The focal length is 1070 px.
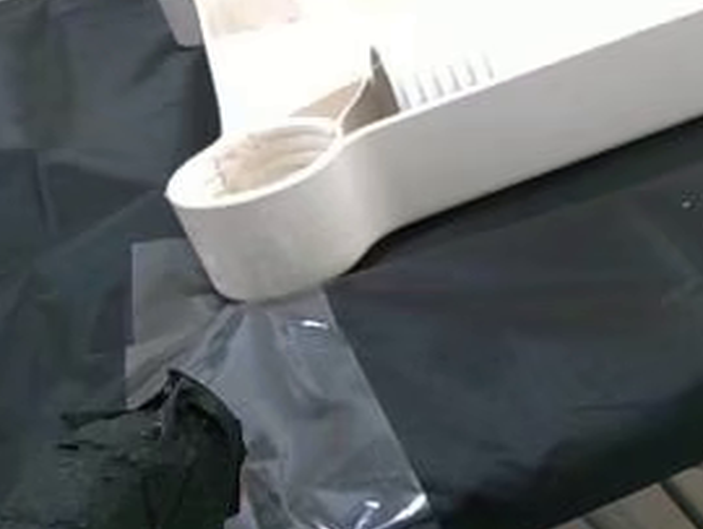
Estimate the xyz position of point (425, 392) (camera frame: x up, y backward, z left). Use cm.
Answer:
(-2.9, -24.1, -1.7)

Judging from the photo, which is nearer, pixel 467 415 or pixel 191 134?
pixel 467 415

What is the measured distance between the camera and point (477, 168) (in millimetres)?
298

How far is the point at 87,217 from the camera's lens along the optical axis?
40.3cm

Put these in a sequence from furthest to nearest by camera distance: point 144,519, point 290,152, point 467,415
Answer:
point 290,152
point 467,415
point 144,519

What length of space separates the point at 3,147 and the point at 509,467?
0.372 m

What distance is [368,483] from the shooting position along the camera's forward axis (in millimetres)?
220

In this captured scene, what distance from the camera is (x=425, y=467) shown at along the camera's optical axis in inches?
8.63

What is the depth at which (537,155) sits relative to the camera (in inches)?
11.77

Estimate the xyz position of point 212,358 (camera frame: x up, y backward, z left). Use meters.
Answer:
(-0.025, -0.279, 0.035)

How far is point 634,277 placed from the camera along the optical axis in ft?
0.835

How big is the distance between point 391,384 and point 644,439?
64 millimetres

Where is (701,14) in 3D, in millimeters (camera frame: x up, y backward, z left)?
(71, -292, -99)

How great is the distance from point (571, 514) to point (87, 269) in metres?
0.201

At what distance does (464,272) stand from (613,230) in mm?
41

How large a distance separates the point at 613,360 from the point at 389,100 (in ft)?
0.418

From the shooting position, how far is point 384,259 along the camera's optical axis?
11.84 inches

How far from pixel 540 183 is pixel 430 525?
13.3cm

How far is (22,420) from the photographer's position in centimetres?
28.7

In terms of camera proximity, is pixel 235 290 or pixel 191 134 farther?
pixel 191 134

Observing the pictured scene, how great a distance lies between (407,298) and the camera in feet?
0.912

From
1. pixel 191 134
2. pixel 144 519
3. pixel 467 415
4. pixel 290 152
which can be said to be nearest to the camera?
pixel 144 519

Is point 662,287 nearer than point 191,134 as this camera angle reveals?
Yes
